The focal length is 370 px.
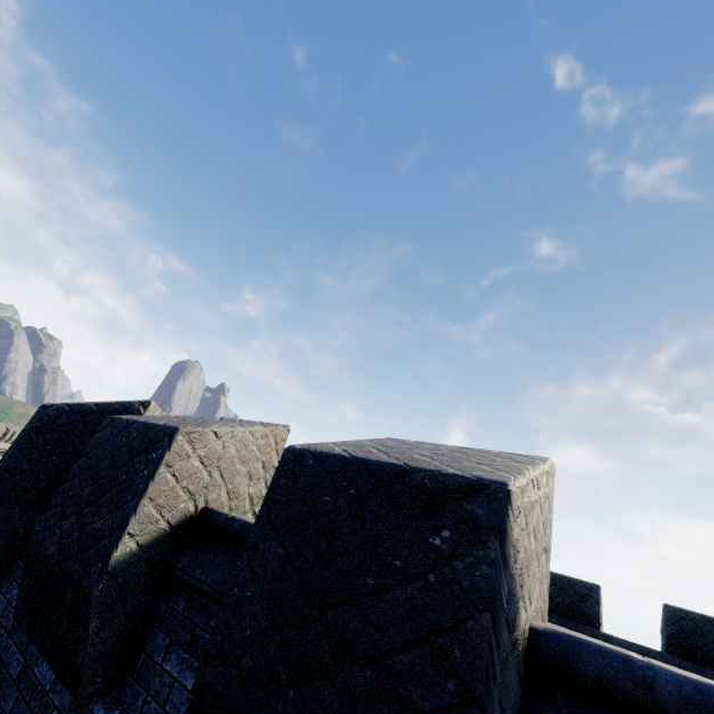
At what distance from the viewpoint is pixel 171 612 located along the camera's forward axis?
8.71 ft

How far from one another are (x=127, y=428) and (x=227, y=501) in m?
1.13

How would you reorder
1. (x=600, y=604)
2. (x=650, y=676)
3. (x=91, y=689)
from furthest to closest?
(x=600, y=604)
(x=91, y=689)
(x=650, y=676)

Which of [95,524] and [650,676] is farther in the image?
[95,524]

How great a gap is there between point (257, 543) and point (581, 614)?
425 inches

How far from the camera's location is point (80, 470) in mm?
3383

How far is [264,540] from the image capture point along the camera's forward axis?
197 centimetres

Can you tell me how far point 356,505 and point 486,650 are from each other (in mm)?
759

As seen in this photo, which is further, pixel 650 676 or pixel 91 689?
pixel 91 689

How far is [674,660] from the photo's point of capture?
7.74m

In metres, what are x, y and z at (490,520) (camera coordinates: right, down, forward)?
(0.54, 0.68, 1.48)

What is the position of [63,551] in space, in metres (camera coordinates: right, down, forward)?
(-2.28, 1.54, 2.83)

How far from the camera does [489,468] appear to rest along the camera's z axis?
73.2 inches

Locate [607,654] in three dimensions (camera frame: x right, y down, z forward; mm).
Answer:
(1038, 1247, 1507)

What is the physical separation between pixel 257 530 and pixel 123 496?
1.50m

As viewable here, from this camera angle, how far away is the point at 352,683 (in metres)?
1.41

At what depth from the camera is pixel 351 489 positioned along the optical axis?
1869 millimetres

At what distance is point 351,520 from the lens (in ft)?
5.83

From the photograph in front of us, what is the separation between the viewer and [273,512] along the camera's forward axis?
2034 millimetres

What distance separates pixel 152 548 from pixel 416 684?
7.60 ft

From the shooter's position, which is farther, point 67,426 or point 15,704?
point 67,426

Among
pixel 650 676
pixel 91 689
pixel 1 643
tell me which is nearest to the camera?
pixel 650 676

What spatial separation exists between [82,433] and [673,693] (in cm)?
583
